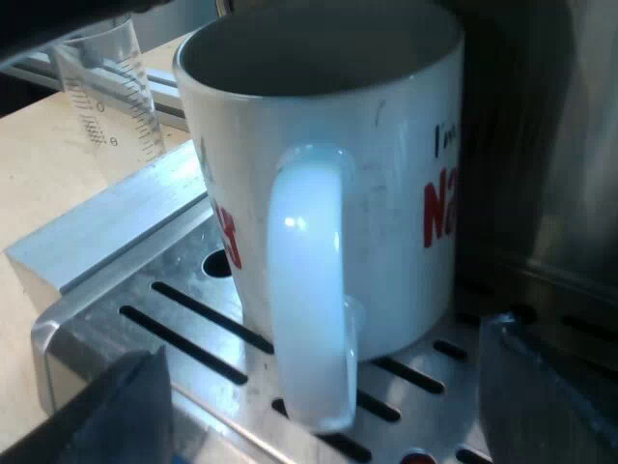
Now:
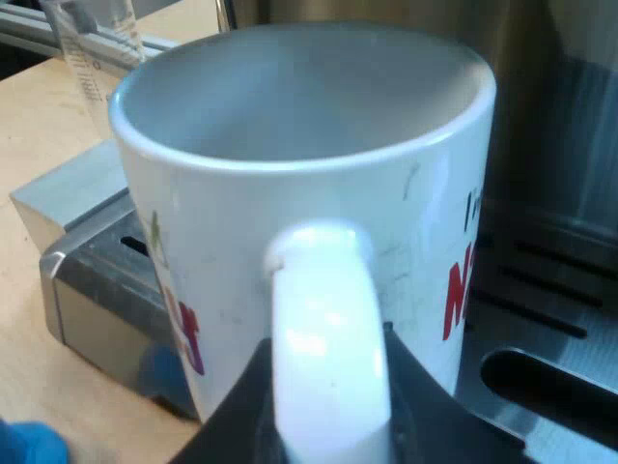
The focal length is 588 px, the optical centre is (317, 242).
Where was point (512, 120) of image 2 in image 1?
[558, 181]
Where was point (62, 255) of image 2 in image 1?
[55, 326]
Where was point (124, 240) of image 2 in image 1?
[123, 309]
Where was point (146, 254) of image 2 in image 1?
[146, 326]
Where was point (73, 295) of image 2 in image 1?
[66, 373]
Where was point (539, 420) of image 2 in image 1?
out of view
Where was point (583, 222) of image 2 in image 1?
out of view
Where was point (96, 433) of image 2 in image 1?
out of view
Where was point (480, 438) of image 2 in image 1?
on the gripper
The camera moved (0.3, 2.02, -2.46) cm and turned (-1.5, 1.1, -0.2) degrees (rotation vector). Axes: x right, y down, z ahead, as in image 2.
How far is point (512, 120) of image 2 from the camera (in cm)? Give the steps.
In image 1: (558, 181)
Lens distortion: small
Without the rotation = (558, 181) rotated by (1.5, -1.1, 0.2) degrees = (546, 167)
Parallax in y = 167 - 120 = 47 px
Pixels from centre = 167 - 242 = -75 px
Depth = (focal length * move down - pixels from centre * move ahead) / parallax = (588 * 2.02 - (-75) * (-2.46)) / 47 = (1187.76 - 184.5) / 47 = 1003.26 / 47 = 21.3 cm
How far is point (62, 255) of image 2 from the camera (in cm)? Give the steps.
In image 1: (55, 326)
Lens distortion: small
Without the rotation = (55, 326) rotated by (1.5, -1.1, 0.2) degrees = (42, 310)
Parallax in y = 310 - 255 = 55 px
Pixels from centre = 310 - 242 = 68 px
Depth = (focal length * move down - pixels from centre * move ahead) / parallax = (588 * 2.02 - 68 * (-2.46)) / 55 = (1187.76 - (-167.28)) / 55 = 1355.04 / 55 = 24.6 cm
